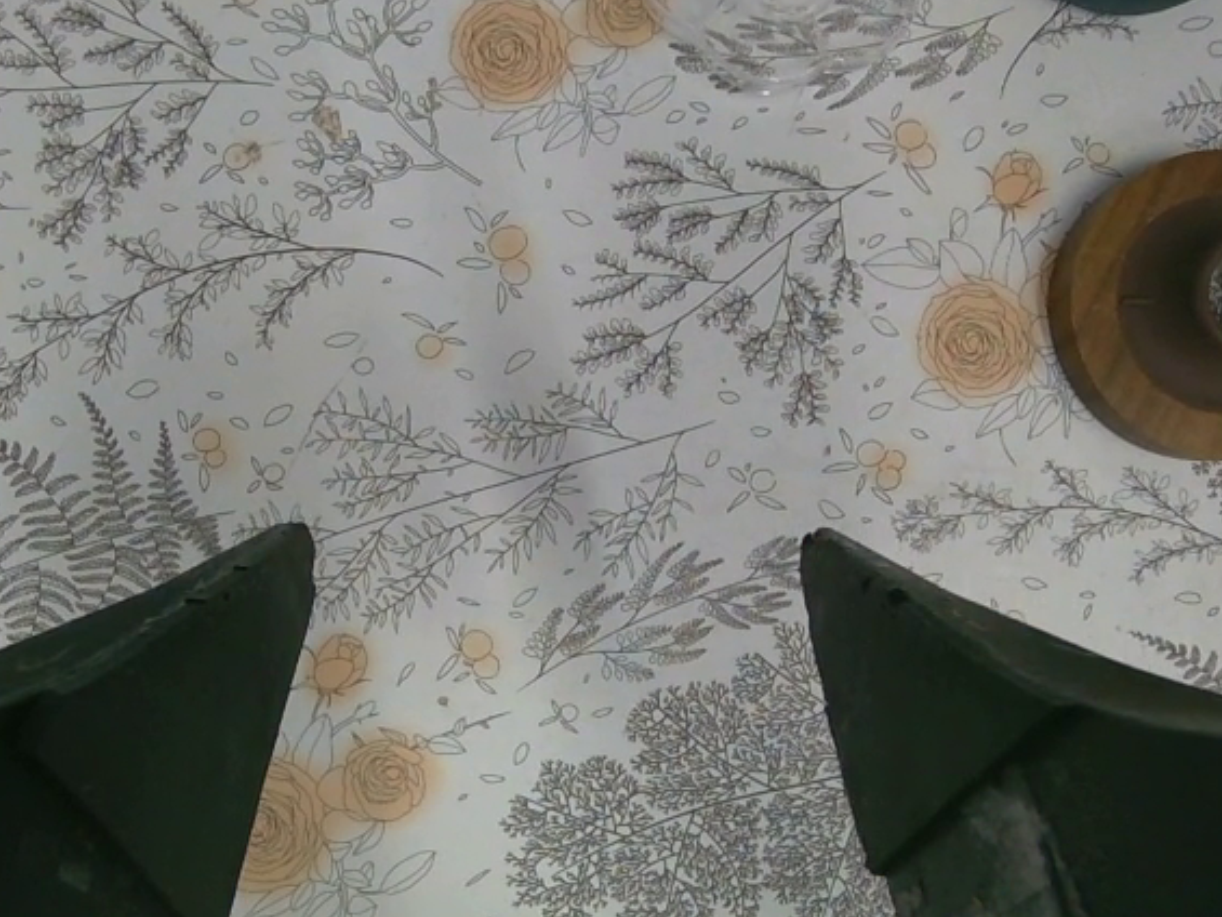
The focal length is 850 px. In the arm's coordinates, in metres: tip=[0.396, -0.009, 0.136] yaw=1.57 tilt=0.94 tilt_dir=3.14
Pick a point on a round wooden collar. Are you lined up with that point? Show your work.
Round wooden collar: at (1149, 357)
Going straight down, the gripper lands at: (552, 525)
Gap right in the image ≈ 0.188 m
Gap up in the image ≈ 0.055 m
Image right, in the arm's axes = (cos(yaw), sin(yaw)) = (cos(1.57), sin(1.57)) = (0.001, 1.000)
Image up, in the arm's axes = (-sin(yaw), cos(yaw)) = (-1.000, 0.001)
Move = gap right × image right + gap up × image up = 0.188 × (0.001, 1.000) + 0.055 × (-1.000, 0.001) = (-0.055, 0.188) m
Goal = tip + move = (0.396, -0.009) + (-0.055, 0.188) = (0.341, 0.179) m
Length of the move = √((-0.055)² + 0.188²) = 0.196 m
Lined up (within 0.02 m)? 0.196 ≥ 0.02, so no
